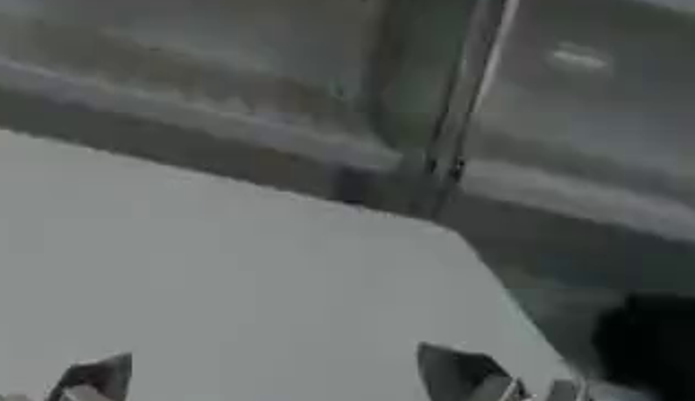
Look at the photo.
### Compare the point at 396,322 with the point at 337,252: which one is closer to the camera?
point at 396,322

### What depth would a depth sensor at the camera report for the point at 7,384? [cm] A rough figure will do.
29

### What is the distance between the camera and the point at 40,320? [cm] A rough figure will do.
34

